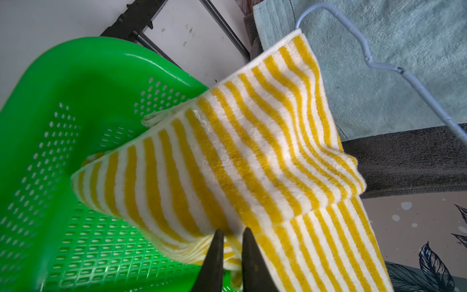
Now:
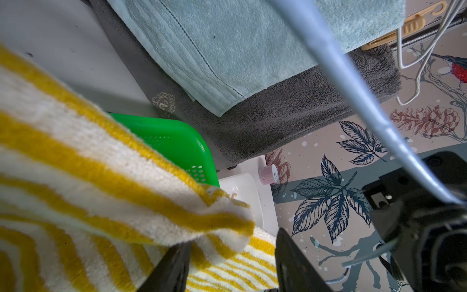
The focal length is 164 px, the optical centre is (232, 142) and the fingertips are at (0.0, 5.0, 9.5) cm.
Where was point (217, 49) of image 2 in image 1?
[338, 96]
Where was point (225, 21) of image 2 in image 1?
[351, 78]
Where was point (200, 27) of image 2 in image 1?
[328, 79]
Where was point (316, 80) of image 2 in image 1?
[438, 141]
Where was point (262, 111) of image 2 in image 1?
[363, 155]
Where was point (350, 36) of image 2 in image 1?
out of view
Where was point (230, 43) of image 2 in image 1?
[351, 93]
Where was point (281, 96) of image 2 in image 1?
[389, 147]
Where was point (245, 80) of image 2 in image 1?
[356, 123]
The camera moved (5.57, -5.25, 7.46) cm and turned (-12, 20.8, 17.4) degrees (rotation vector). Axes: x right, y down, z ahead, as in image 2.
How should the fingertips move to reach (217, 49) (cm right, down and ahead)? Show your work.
Same point in image 1: (338, 96)
Lens distortion: small
Without the rotation = (338, 96) rotated by (12, -20.8, -17.4) degrees = (252, 45)
Disparity in x = 252 - 217 = 35 px
Pixels from centre = 252 - 232 = 20 px
Depth = (focal length × move right - pixels from centre × move ahead) / disparity = (164 × 5.57 - 20 × 7.46) / 35 = (913.48 - 149.2) / 35 = 764.28 / 35 = 21.8 cm
Right of the camera ≈ -2.0 cm
Down from the camera ≈ -11.7 cm
From the fingertips = (right, down, depth) - fingertips = (-2.0, -11.7, 21.8) - (0.0, 5.0, 9.5) = (-2.0, -16.7, 12.3) cm
Between the fingers? no
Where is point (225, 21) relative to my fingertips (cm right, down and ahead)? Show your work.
Same point in image 1: (351, 78)
Lens distortion: small
Without the rotation = (351, 78) rotated by (12, -20.8, -17.4) degrees = (259, 24)
Disparity in x = 259 - 225 = 34 px
Pixels from centre = 259 - 232 = 27 px
Depth = (focal length × move right - pixels from centre × move ahead) / disparity = (164 × 5.57 - 27 × 7.46) / 34 = (913.48 - 201.42) / 34 = 712.06 / 34 = 20.9 cm
Right of the camera ≈ -0.9 cm
Down from the camera ≈ -14.5 cm
From the fingertips = (right, down, depth) - fingertips = (-0.9, -14.5, 20.9) - (0.0, 5.0, 9.5) = (-0.9, -19.5, 11.4) cm
Between the fingers? no
